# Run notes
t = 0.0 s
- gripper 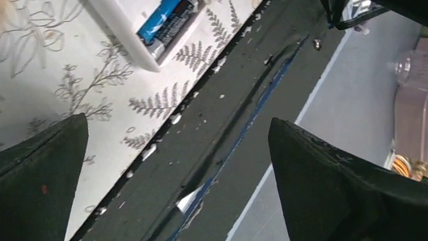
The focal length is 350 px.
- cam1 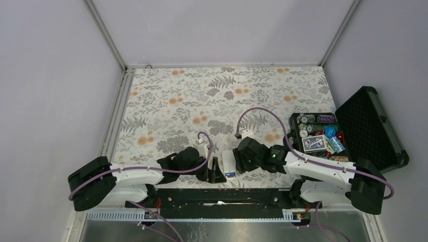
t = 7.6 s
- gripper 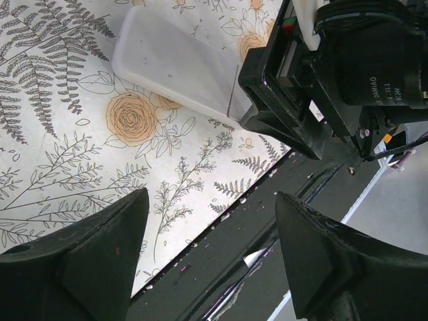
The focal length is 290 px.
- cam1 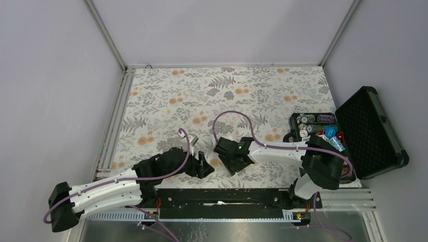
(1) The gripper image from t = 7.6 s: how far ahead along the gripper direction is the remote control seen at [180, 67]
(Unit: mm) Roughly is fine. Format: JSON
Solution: {"value_mm": 120}
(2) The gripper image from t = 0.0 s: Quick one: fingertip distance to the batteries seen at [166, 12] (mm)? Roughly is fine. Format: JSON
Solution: {"value_mm": 55}
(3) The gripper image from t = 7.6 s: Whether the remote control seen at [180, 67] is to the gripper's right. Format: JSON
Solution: {"value": false}
